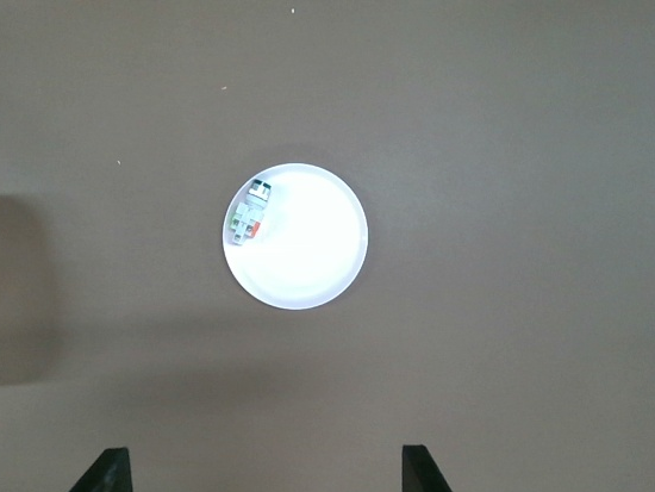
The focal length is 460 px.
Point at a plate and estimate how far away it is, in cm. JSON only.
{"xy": [303, 256], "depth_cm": 59.9}
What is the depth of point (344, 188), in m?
0.579
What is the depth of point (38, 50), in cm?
58.9
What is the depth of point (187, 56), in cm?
58.3
